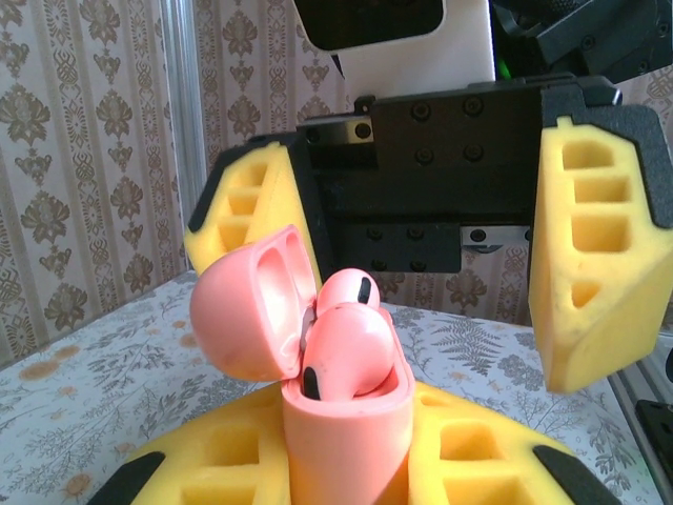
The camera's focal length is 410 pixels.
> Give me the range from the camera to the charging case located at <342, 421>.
Roughly 0.055 m from the viewpoint.
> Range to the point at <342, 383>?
About 0.061 m from the camera.
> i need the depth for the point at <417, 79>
I'd say 0.140 m.
